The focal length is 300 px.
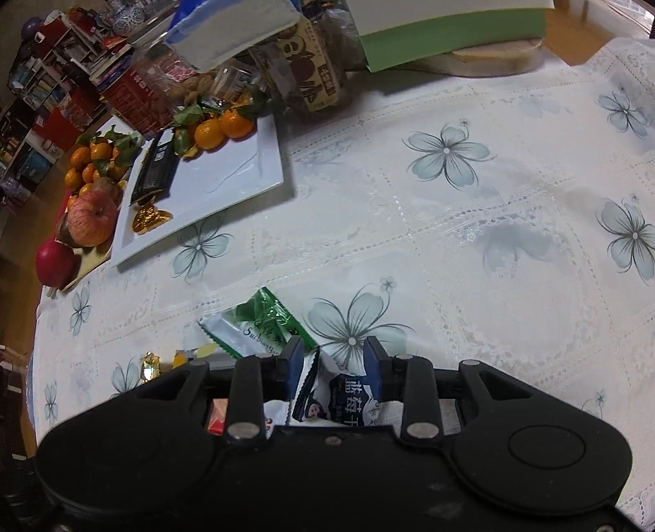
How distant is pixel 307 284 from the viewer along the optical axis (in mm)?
236

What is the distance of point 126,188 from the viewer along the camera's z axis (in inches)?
14.11

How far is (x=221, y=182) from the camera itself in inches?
12.19

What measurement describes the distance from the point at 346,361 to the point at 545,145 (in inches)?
10.16

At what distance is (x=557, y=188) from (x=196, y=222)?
351 mm

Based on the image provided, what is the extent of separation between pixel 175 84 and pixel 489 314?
0.518 m

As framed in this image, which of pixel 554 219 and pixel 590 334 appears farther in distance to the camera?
pixel 554 219

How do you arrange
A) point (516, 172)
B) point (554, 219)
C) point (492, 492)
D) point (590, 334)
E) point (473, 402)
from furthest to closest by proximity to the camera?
1. point (516, 172)
2. point (554, 219)
3. point (590, 334)
4. point (473, 402)
5. point (492, 492)

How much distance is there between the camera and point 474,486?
1.52 inches

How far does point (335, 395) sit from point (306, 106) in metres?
0.274

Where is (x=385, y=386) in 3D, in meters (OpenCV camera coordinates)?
(0.016, 0.040, 0.096)

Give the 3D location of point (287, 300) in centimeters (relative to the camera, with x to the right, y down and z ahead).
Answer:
(-3.8, 2.5, 23.5)

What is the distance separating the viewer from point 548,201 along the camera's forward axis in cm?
20.0

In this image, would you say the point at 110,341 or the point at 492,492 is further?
the point at 110,341

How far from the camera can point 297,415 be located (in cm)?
17.9

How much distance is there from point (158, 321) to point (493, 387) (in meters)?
0.296

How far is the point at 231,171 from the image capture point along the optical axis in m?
0.313

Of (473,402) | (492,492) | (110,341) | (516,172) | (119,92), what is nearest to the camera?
(492,492)

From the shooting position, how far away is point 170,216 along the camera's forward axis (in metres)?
0.310

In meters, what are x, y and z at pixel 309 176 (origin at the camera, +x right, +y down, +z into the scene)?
(-0.025, -0.087, 0.279)

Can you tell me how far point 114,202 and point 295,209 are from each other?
30.9 cm

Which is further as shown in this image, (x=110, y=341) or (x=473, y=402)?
(x=110, y=341)

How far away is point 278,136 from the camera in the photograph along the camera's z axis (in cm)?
29.2
